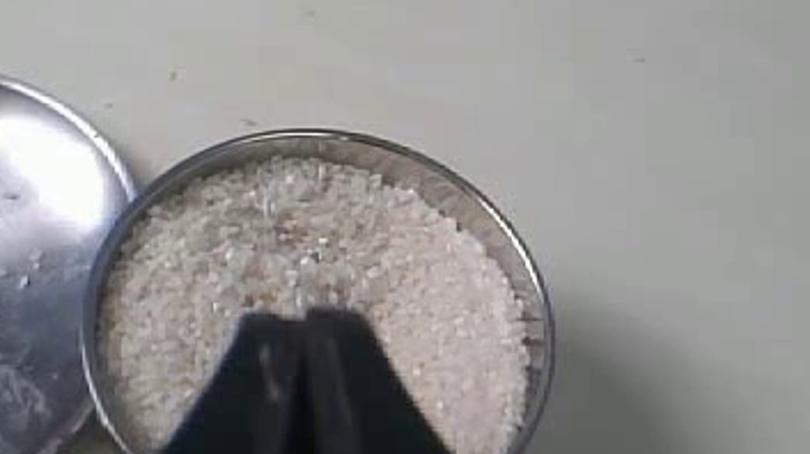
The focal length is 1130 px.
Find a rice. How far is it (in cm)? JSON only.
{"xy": [285, 235], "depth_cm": 37.0}
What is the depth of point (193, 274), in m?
0.346
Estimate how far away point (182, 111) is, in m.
0.472
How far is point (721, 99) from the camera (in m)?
0.494
